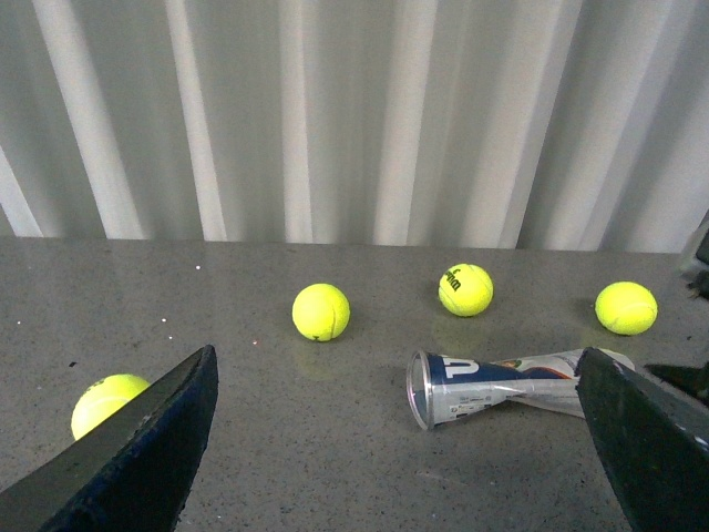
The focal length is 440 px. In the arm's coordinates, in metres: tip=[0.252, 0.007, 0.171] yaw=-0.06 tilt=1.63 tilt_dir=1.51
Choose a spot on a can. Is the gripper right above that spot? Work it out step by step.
Can: at (504, 380)
Where the gripper would land: below the picture
Offset right in the picture ≈ 0.127 m
Offset up in the picture ≈ 0.217 m
Picture right, in the arm's axes = (cos(yaw), sin(yaw)) = (cos(-0.06), sin(-0.06)) = (0.998, -0.060)
Picture up, in the arm's axes = (-sin(yaw), cos(yaw)) = (0.060, 0.998)
Move = offset right × picture right + offset up × picture up = 0.127 × (0.998, -0.060) + 0.217 × (0.060, 0.998) = (0.140, 0.209) m
Goal = tip + move = (0.252, 0.007) + (0.140, 0.209) = (0.392, 0.216) m
Length of the move = √(0.140² + 0.209²) = 0.252 m
Lined up (within 0.02 m)? 0.252 ≥ 0.02, so no
